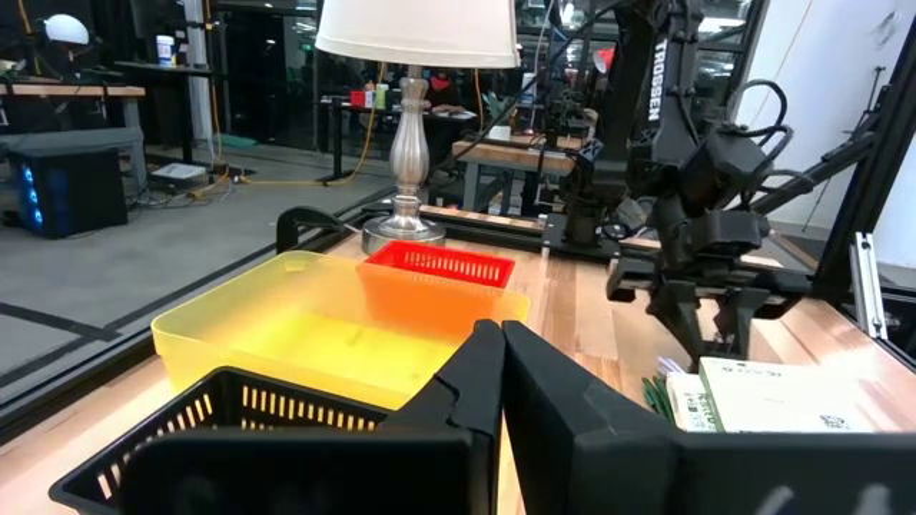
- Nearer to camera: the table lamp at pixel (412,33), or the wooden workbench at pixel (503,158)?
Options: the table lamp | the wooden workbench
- the table lamp
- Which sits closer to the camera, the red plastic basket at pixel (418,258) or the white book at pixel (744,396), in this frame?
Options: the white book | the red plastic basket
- the white book
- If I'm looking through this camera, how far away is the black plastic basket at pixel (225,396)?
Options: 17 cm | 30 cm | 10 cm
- 30 cm
